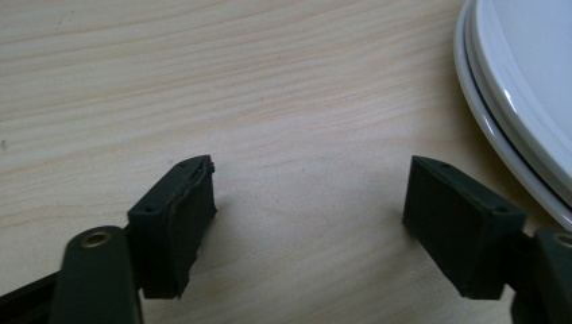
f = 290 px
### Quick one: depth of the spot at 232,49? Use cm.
14.9

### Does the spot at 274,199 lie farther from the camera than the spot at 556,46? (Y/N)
N

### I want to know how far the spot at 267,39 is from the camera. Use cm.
15.2

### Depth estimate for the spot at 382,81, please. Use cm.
13.7

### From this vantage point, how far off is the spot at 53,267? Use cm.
9.8

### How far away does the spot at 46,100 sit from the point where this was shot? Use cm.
13.3

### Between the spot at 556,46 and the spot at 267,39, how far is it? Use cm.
13.9

